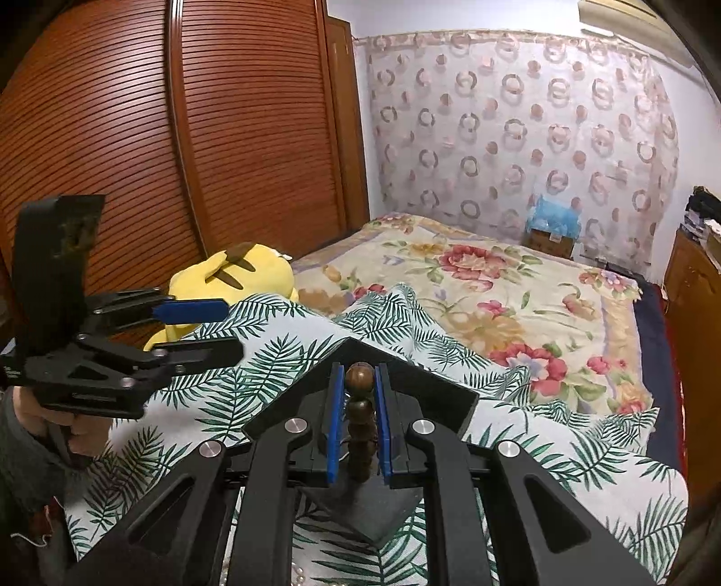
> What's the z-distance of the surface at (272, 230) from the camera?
3.4 feet.
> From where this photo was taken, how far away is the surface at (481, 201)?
5.7 feet.
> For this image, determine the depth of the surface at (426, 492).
0.2 feet.
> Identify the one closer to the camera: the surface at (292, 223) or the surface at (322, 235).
The surface at (292, 223).
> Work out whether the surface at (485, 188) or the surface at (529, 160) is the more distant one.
The surface at (485, 188).
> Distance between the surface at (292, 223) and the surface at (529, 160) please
5.0 feet.
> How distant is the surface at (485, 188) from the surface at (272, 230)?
4.8 feet.
